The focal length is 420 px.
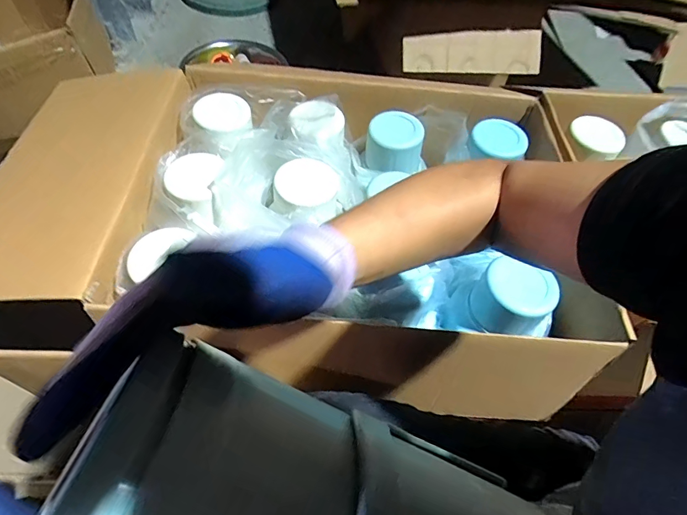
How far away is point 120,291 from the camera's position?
22.12 inches

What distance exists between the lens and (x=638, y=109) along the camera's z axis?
0.90 metres

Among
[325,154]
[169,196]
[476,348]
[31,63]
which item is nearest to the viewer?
[476,348]

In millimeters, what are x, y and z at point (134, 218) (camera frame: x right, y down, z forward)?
(-306, -57, 616)

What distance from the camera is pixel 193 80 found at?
2.678 feet

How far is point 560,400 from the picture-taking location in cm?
63.1

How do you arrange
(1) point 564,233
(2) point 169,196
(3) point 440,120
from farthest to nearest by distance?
1. (3) point 440,120
2. (2) point 169,196
3. (1) point 564,233

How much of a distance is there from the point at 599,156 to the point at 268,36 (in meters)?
1.34

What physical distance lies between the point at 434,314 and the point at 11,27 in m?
1.75

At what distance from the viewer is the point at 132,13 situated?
166.2cm

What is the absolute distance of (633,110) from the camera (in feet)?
2.94

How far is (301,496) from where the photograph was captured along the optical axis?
0.19 m

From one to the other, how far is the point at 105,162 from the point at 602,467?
0.75 metres

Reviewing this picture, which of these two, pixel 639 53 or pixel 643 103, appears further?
pixel 639 53

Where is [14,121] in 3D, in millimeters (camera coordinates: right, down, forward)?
(-831, -345, 1063)

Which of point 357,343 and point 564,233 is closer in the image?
point 564,233

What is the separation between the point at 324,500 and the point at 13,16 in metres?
1.89

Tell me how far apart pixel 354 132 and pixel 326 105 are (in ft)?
0.83

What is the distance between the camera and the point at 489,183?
0.33m

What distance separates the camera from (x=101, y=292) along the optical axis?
0.54 metres

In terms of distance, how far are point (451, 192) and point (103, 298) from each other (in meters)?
0.46

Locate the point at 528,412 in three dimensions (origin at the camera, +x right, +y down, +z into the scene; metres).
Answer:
(0.295, 0.248, 0.672)

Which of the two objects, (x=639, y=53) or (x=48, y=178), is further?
(x=639, y=53)
